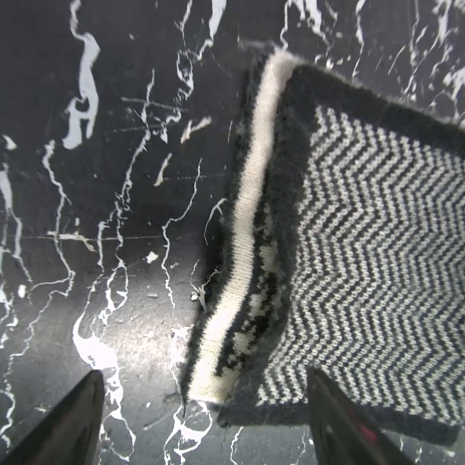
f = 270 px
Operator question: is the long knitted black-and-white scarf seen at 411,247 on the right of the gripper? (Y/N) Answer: Y
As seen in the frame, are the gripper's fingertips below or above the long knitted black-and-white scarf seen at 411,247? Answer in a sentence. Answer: In the frame, the gripper's fingertips are below the long knitted black-and-white scarf seen at 411,247.
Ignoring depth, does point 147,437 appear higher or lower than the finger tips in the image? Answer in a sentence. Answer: In the image, point 147,437 appears lower than the finger tips.
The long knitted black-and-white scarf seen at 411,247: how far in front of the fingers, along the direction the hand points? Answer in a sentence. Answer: The approach depth from the fingertips to the long knitted black-and-white scarf seen at 411,247 is about 10.0 centimetres.
